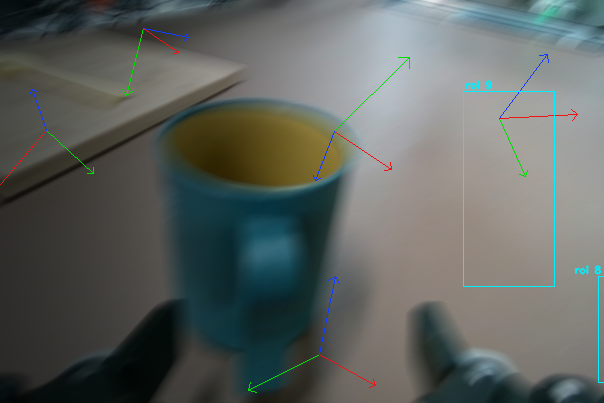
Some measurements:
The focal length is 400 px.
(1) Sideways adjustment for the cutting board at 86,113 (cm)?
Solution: left 19.1
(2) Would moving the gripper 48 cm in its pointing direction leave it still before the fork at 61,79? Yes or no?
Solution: no
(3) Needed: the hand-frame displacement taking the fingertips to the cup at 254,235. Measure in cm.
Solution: left 1.2; up 4.1; back 3.0
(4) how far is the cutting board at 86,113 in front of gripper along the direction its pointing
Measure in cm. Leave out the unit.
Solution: 17.6
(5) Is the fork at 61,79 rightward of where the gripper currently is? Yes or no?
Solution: no
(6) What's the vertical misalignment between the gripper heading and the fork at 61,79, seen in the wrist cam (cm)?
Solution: up 12.1
